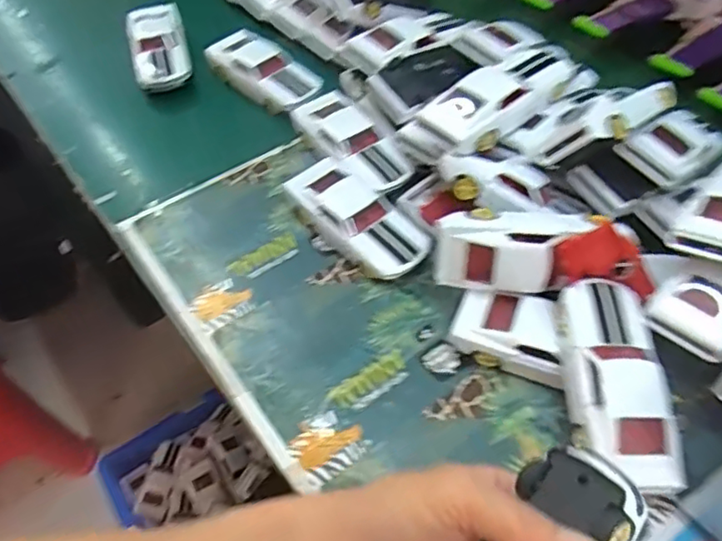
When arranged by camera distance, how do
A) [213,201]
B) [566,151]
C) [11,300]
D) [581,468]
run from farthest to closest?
[11,300]
[213,201]
[566,151]
[581,468]

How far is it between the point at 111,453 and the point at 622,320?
3.284 feet

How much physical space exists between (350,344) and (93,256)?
42.55 inches

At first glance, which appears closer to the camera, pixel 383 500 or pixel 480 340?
pixel 383 500

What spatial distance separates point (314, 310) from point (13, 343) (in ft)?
4.142

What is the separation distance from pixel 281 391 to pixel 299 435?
37 millimetres

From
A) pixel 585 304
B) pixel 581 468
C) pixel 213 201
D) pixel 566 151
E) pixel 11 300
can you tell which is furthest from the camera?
pixel 11 300

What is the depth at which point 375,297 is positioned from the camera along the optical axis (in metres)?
0.469

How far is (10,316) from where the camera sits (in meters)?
1.417

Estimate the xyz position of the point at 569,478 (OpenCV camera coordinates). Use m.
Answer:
(0.094, 0.094, 0.275)

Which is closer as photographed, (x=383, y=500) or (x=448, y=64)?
(x=383, y=500)

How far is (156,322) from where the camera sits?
134.5cm

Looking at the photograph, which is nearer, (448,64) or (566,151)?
(566,151)

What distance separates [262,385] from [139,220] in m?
0.198

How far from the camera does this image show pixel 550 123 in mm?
474

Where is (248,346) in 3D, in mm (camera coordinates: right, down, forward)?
(-82, 56, 446)

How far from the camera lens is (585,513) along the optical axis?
0.262 m

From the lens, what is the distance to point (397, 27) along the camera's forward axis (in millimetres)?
576

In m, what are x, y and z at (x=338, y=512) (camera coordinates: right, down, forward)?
(-0.010, 0.114, 0.286)

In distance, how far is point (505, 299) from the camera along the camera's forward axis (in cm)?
43.1

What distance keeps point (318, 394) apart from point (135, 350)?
1.059 m

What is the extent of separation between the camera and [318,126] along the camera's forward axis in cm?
54.7

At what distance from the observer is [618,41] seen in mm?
706
